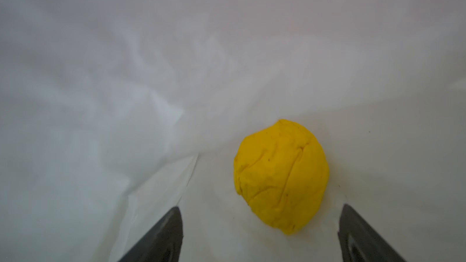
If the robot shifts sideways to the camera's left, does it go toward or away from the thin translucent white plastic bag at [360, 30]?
Away from.
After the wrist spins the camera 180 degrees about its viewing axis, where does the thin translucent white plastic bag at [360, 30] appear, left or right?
Left.
